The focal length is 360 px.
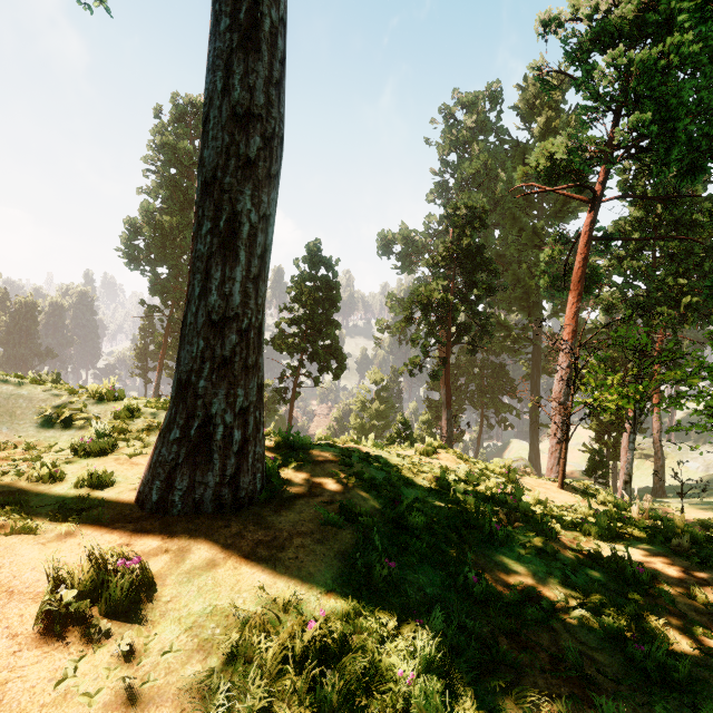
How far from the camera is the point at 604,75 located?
18.3 metres

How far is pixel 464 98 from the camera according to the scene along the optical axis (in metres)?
54.4

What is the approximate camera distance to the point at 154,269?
45469mm

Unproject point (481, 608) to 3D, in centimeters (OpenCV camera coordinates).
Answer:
(139, 280, 396)

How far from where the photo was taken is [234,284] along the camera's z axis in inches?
172

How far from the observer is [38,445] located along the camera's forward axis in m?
5.81

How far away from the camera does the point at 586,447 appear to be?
42125 millimetres

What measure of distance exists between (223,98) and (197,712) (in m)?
5.84

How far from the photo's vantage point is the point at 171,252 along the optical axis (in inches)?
1592

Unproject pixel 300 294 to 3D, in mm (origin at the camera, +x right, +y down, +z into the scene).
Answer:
(-5449, -5989, 34531)

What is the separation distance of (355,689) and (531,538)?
437 centimetres

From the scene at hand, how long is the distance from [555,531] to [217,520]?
542 cm

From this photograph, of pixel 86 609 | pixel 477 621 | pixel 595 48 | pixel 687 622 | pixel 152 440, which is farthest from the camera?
pixel 595 48

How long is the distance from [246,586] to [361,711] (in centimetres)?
137

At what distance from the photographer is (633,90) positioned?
1603 centimetres

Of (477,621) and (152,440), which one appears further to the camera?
(152,440)

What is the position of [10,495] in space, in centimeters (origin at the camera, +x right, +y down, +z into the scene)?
(-410, 164, 422)

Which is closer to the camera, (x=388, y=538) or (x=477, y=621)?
(x=477, y=621)

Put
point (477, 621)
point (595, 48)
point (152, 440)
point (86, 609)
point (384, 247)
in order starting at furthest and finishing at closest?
point (384, 247) > point (595, 48) > point (152, 440) > point (477, 621) > point (86, 609)

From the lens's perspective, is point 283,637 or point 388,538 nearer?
point 283,637

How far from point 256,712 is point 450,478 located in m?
6.57

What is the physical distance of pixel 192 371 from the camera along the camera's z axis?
4.28 m

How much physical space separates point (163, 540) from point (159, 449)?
1.05 m
